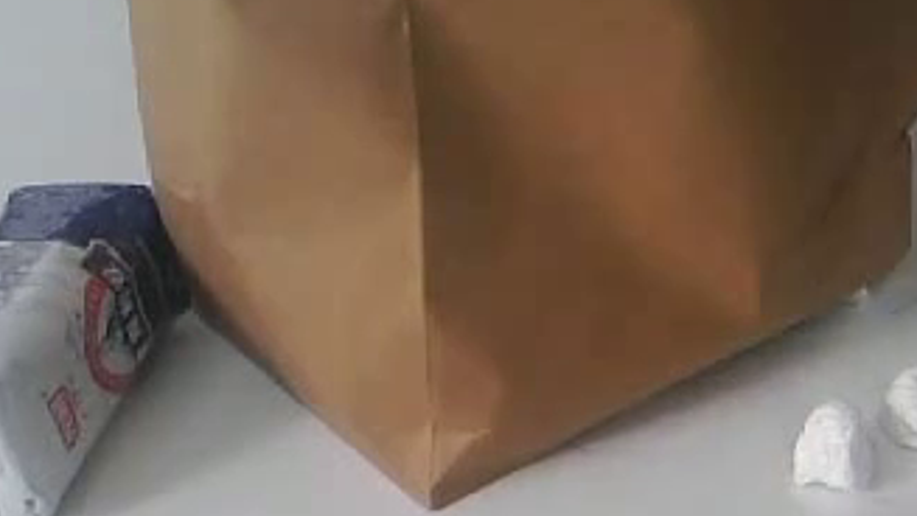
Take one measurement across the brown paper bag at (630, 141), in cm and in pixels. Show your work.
Physical size: about 21.6 cm
Opposite edges: (147, 141), (909, 141)
Size in pixels = 909 - 147 = 762 px
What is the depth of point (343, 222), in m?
0.34
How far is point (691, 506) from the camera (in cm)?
37.1
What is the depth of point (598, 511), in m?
0.37
